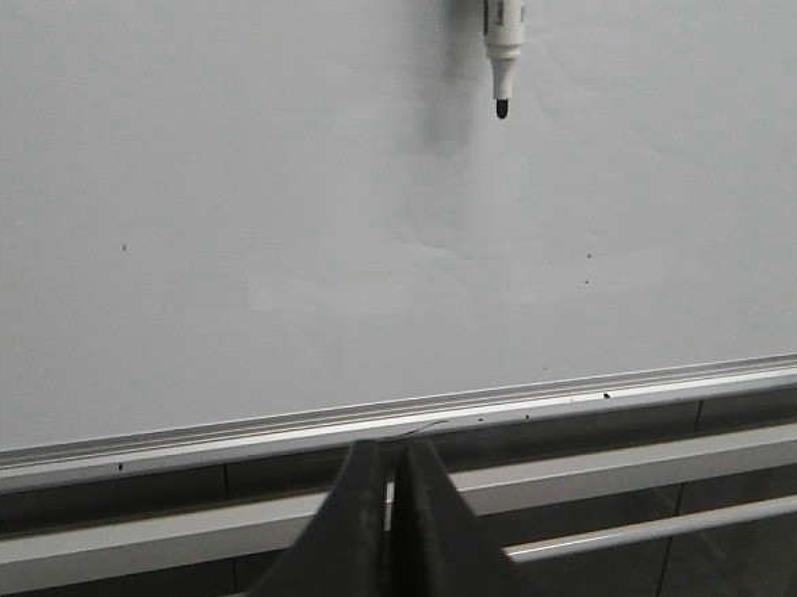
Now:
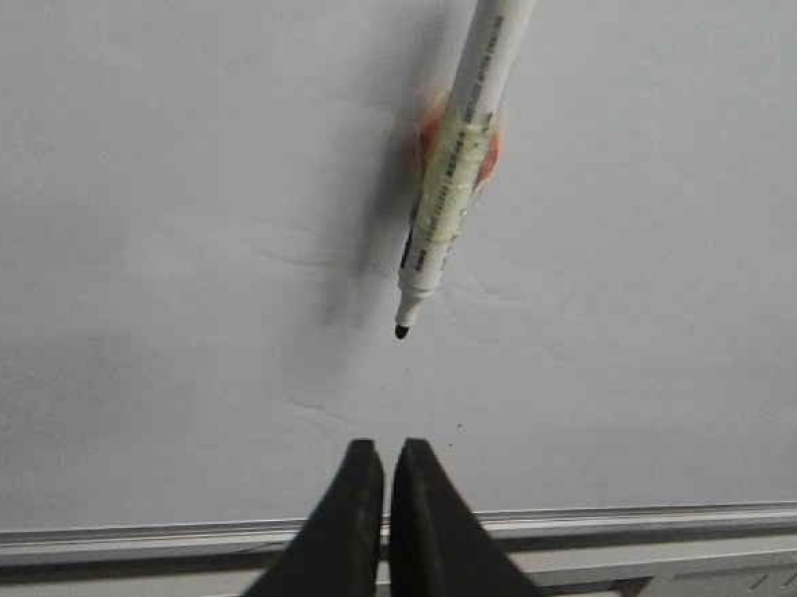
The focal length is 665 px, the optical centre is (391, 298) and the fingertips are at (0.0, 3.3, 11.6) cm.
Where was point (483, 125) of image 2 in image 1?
out of view
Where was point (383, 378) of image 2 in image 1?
[500, 201]
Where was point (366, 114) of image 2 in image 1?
out of view
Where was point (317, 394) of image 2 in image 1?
[442, 231]
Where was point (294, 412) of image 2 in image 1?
[425, 256]
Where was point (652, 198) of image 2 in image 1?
out of view
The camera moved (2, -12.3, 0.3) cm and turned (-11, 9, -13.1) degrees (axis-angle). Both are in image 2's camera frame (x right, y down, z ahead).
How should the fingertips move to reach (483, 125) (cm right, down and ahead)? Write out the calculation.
In image 1: out of view, so can't triangulate
Depth ≈ 19.2 cm
Right of the camera = (x - centre x) · depth / focal length = (483 - 391) · 19.2 / 665 = 2.7 cm
Down from the camera = (y - centre y) · depth / focal length = (125 - 298) · 19.2 / 665 = -5.0 cm
Offset = (right, down, depth) - fingertips = (2.7, -5.0, 19.2) - (0.0, 3.3, 11.6) = (2.7, -8.3, 7.6) cm
Would the fingertips close on that exact spot? no
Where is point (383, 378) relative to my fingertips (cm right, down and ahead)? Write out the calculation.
In image 1: (500, 201)
Lens distortion: small
With the camera's turn undone = (500, 201) rotated by (11, -9, 13.1) degrees = (432, 85)
Disparity in y = 85 - 378 = -293 px
Pixels from centre = 85 - 298 = -213 px
Depth = (focal length · move down - pixels from centre · move ahead) / disparity = (665 · (-12.3) - (-213) · 0.3) / (-293) = (-8179.5 - (-63.9)) / (-293) = -8115.6 / (-293) = 27.7 cm
Right of the camera = (x - centre x) · depth / focal length = (383 - 391) · 27.7 / 665 = -0.3 cm
Down from the camera = (y - centre y) · depth / focal length = (378 - 298) · 27.7 / 665 = 3.3 cm
Offset = (right, down, depth) - fingertips = (-0.3, 3.3, 27.7) - (0.0, 3.3, 11.6) = (-0.3, 0.0, 16.1) cm
Would the fingertips close on that exact spot? no
